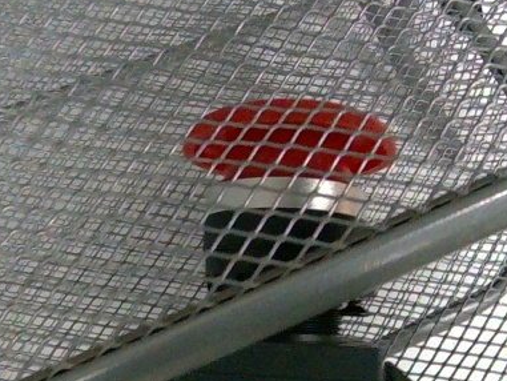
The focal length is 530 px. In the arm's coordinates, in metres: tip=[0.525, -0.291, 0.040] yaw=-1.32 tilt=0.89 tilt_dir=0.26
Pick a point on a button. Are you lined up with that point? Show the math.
Button: at (289, 140)
Spot straight below the gripper: (268, 359)
Offset right in the picture ≈ 0.002 m
Offset up in the picture ≈ 0.031 m
Picture right, in the arm's axes = (cos(yaw), sin(yaw)) = (cos(-1.32), sin(-1.32)) = (0.248, -0.969)
Picture up, in the arm's axes = (-sin(yaw), cos(yaw)) = (0.969, 0.248)
Move = offset right × picture right + offset up × picture up = 0.002 × (0.248, -0.969) + 0.031 × (0.969, 0.248) = (0.031, 0.006) m
Goal = tip + move = (0.525, -0.291) + (0.031, 0.006) = (0.556, -0.285) m
Distance to move = √(0.031² + 0.006²) = 0.032 m
Lined up (within 0.02 m)? 0.032 ≥ 0.02, so no
